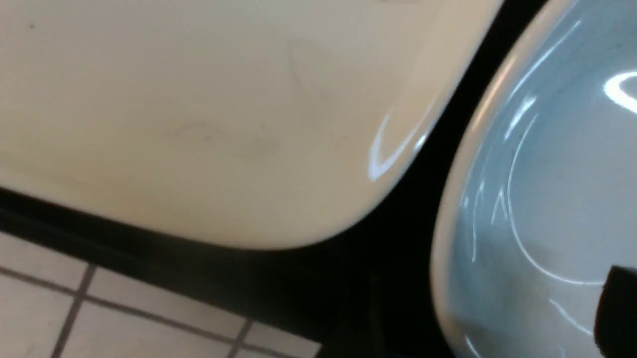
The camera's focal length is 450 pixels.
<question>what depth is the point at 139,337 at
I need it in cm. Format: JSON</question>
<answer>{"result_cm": 14.2}</answer>
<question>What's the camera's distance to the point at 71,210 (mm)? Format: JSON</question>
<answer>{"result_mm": 121}</answer>
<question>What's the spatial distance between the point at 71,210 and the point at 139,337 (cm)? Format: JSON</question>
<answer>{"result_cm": 4.7}</answer>
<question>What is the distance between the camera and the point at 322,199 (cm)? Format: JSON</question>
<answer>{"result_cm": 12.3}</answer>
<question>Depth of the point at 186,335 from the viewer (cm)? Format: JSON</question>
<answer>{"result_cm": 14.4}</answer>
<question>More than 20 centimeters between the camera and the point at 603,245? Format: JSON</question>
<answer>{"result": false}</answer>
